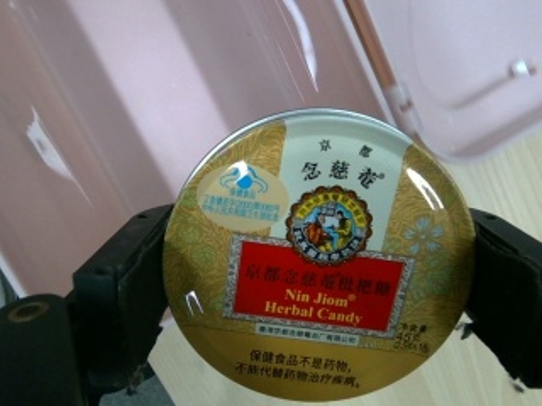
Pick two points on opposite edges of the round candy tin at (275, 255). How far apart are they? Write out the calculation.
Physical span ≈ 6.0 cm
Opposite edges: (165, 255), (471, 255)
Span in the image = 471 - 165 = 306 px
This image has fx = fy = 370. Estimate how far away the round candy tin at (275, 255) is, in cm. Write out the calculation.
Depth = focal length · physical span / span in the image = 370 · 6.0 / 306 = 7.3 cm
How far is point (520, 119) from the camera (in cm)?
17.4
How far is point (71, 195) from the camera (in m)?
0.251
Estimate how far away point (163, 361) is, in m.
0.278
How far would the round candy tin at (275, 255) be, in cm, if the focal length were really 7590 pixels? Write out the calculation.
Depth = focal length · physical span / span in the image = 7590 · 6.0 / 306 = 148.8 cm
